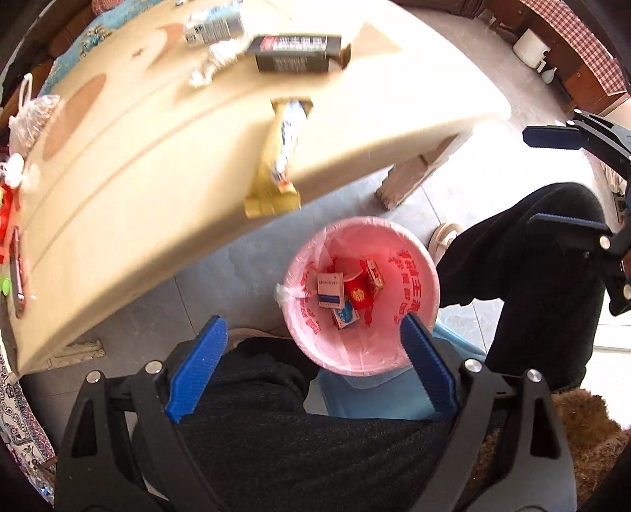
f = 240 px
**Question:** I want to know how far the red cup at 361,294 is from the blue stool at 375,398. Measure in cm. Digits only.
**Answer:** 24.7

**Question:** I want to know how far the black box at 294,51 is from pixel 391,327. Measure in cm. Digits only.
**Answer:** 48.6

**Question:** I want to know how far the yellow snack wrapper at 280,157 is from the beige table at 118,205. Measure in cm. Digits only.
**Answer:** 18.5

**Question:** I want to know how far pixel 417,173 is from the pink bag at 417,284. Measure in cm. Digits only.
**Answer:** 21.6

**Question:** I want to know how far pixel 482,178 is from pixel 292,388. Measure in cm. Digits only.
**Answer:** 87.1

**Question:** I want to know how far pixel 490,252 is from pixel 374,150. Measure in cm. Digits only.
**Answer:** 33.2

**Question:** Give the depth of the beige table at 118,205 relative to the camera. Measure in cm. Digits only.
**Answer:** 18.6

